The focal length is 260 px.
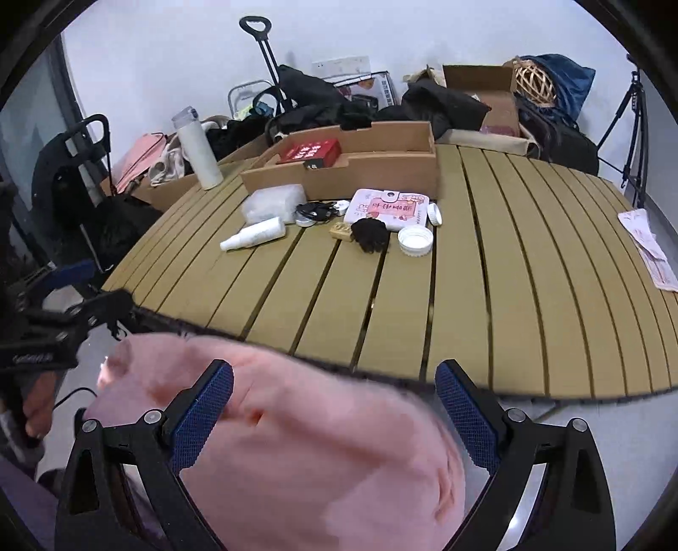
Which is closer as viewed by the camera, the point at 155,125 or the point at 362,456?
the point at 362,456

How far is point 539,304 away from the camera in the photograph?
20.6 centimetres

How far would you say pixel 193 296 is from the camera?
31.6cm

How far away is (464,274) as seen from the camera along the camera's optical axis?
0.252 m

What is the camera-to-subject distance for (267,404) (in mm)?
150

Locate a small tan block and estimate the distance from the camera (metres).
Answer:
[341, 230], 0.323 metres

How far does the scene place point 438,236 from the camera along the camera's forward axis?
11.71 inches

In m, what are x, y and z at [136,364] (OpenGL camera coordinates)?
(-0.188, -0.073, -0.187)

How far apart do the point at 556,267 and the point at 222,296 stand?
0.412m

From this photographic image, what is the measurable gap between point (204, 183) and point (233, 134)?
30.7 cm

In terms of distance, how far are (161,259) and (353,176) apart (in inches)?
14.54

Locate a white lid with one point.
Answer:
[415, 240]

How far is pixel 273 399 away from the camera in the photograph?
0.153m

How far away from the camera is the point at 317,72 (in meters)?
0.841

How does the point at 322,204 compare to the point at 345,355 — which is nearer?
the point at 345,355

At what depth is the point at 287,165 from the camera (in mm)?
362

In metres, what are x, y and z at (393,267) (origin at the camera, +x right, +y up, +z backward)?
(0.064, 0.022, -0.278)

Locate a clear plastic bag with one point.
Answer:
(273, 204)

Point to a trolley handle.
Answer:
(264,46)

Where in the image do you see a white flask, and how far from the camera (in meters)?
[198, 148], 0.495 meters

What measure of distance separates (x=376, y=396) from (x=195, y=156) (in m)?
0.634

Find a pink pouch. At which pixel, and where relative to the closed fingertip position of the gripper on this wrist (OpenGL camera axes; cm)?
[387, 209], offset (6.8, 13.9, -19.5)
